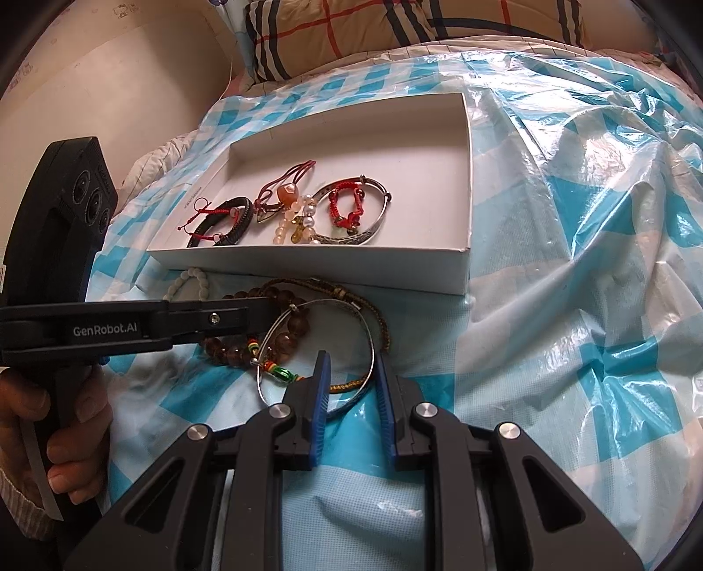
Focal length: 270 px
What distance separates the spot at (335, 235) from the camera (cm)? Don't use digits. Seventeen centimetres
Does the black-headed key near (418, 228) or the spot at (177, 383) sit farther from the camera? Can't see any black-headed key
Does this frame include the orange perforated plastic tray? Nope
